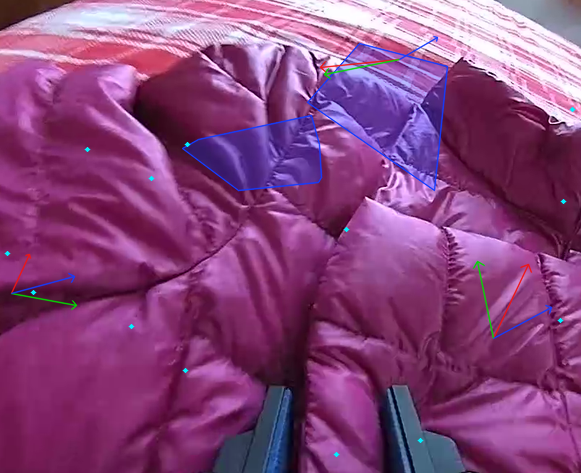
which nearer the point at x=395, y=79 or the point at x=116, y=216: point at x=116, y=216
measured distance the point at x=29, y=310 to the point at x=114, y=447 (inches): 1.8
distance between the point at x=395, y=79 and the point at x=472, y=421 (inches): 9.6
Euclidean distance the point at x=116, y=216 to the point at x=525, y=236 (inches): 7.0
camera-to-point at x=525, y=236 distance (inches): 7.6
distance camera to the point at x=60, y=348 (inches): 4.0
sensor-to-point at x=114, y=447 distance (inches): 3.6
